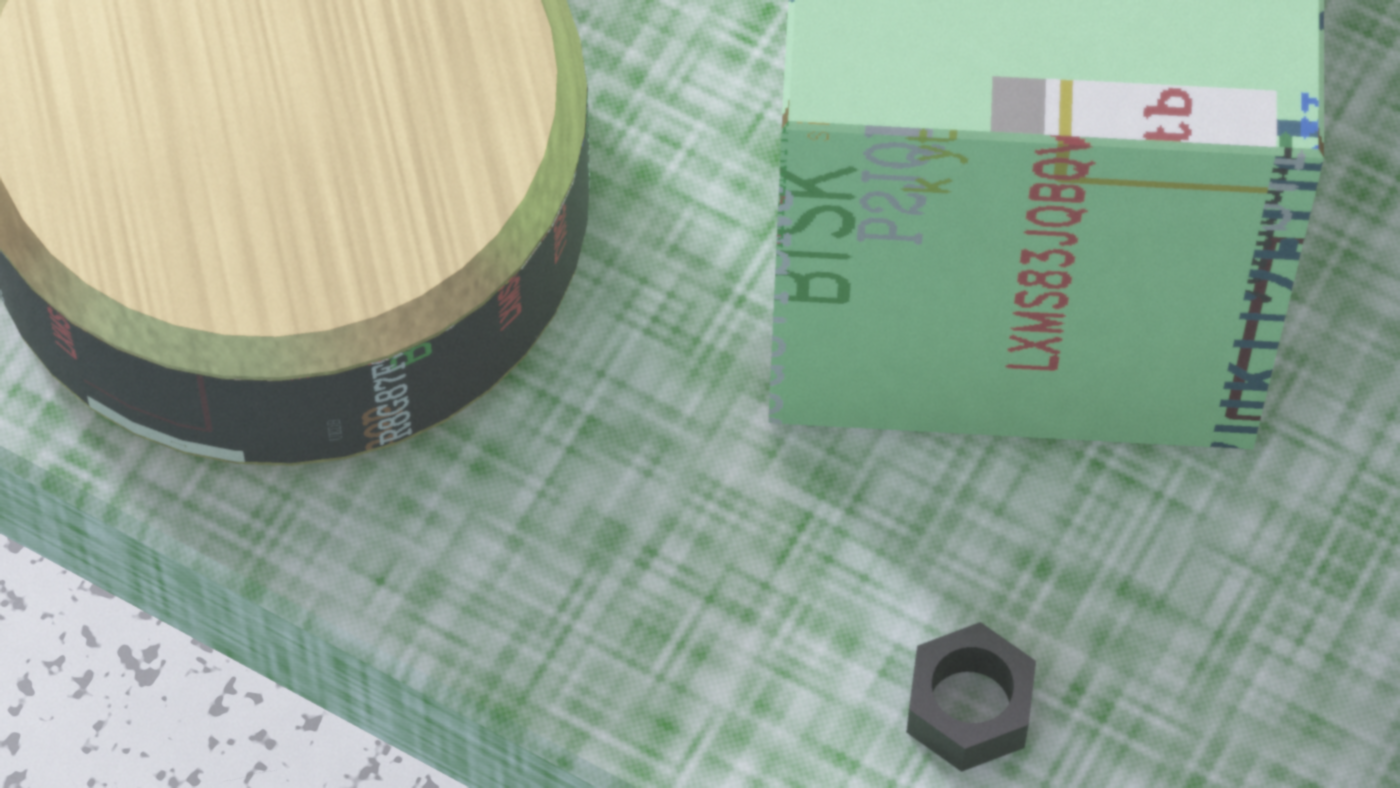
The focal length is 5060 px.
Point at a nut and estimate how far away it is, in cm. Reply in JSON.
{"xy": [989, 662], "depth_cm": 67.8}
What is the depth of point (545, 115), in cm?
68.1
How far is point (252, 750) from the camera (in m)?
1.63
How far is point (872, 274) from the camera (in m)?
0.66
